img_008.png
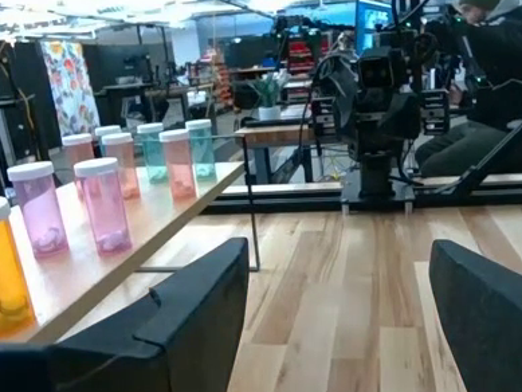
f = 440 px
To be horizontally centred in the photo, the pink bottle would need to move right.
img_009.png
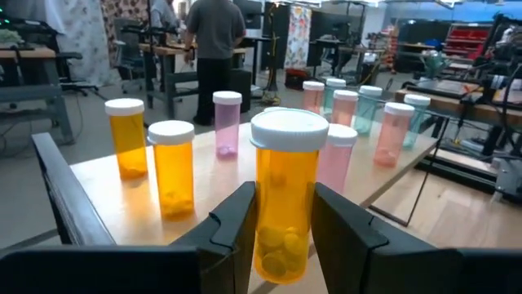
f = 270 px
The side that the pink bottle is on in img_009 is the right.
